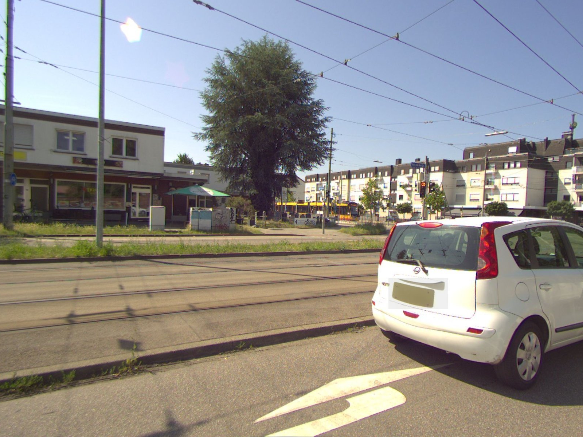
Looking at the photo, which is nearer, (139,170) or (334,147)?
(139,170)

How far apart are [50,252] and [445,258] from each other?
9374 millimetres

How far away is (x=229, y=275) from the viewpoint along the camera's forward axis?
794 cm

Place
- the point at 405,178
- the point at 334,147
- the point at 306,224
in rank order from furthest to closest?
the point at 405,178, the point at 334,147, the point at 306,224

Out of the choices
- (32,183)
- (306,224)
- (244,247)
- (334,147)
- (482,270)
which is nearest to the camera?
(482,270)

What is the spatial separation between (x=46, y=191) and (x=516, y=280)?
96.6 ft

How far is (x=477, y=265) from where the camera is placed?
324 centimetres

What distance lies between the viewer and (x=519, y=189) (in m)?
62.4

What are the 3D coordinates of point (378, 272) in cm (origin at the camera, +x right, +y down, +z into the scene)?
(99, 60, 411)

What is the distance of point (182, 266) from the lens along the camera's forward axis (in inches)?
344

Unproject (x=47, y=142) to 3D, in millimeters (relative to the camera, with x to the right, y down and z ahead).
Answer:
(-15711, -4700, 23013)

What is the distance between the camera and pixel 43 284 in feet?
20.6

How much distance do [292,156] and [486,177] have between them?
162ft

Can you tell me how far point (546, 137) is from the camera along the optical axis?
65.2 metres

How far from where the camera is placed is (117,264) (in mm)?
8646

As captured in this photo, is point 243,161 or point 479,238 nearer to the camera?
point 479,238

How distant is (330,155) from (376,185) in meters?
41.8

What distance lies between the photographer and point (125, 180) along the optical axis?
89.5 feet

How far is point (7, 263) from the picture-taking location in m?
8.11

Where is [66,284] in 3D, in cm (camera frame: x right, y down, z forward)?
(-404, 114, 640)

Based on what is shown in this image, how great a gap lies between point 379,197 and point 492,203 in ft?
74.5

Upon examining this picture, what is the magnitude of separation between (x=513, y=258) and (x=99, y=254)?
9.26m

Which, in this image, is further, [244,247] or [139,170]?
[139,170]
